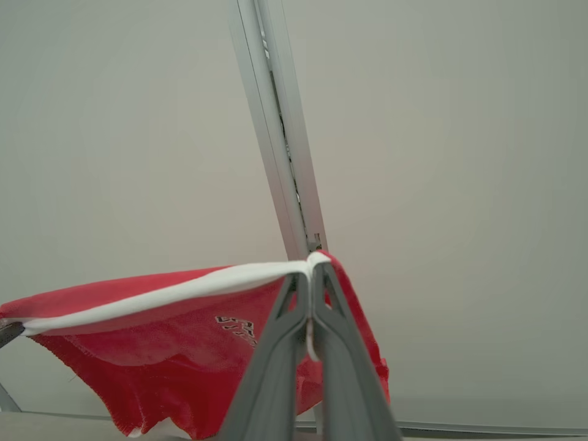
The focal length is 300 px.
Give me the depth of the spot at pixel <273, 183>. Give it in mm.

454 millimetres

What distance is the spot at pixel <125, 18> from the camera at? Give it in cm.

40.2 centimetres

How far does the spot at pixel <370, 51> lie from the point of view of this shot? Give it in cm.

37.3 centimetres

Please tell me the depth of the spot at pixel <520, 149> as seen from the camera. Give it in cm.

37.3 centimetres

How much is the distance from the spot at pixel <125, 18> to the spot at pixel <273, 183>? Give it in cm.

29.5 centimetres

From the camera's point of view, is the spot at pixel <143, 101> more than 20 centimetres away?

Yes

